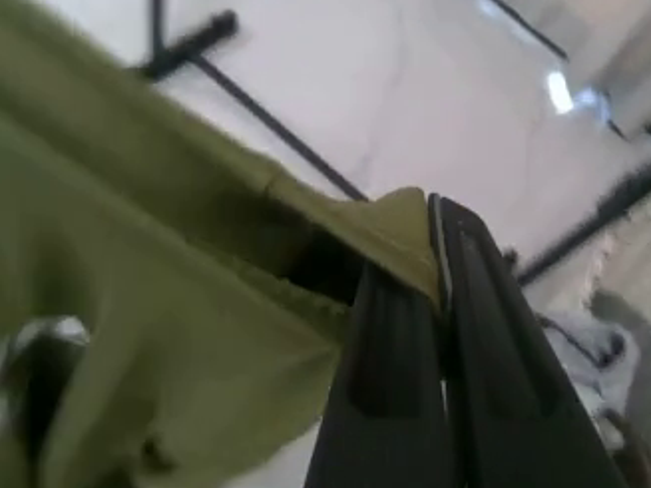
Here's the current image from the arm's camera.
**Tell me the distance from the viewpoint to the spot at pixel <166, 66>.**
I'd say 1204 millimetres.

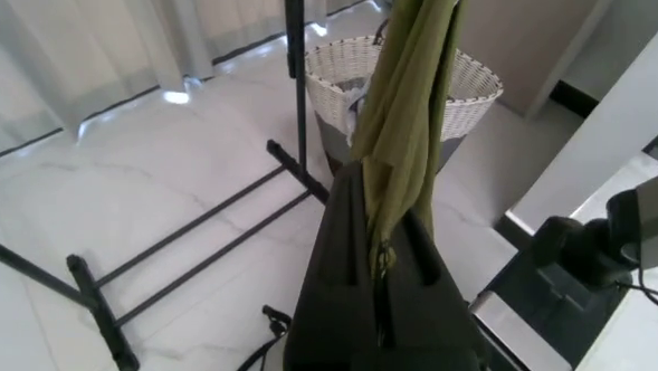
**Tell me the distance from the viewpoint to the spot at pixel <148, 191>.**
I'd say 1231 millimetres.

